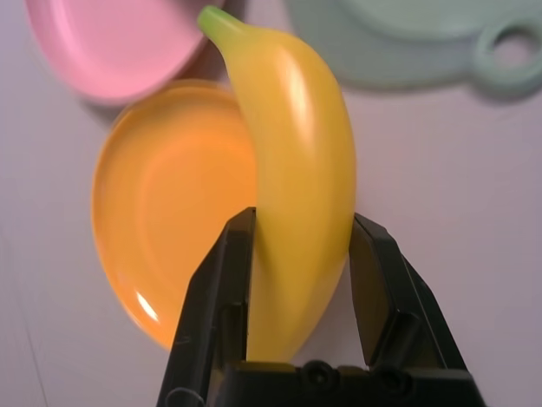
| distant one of pixel column 448, row 38, pixel column 62, row 15 | Pixel column 62, row 15 |
| camera distance pixel column 1, row 341 minus pixel column 519, row 15 | 25 centimeters |
| pixel column 62, row 15 to pixel column 1, row 341 straight line | 38 centimeters |
| 3D dist pixel column 448, row 38 to pixel column 471, row 326 | 15 centimeters |
| pixel column 477, row 346 depth (from camera) | 19 centimeters |
| depth of pixel column 471, row 326 | 19 centimeters |
| pixel column 477, row 198 distance from viewpoint | 18 centimeters |
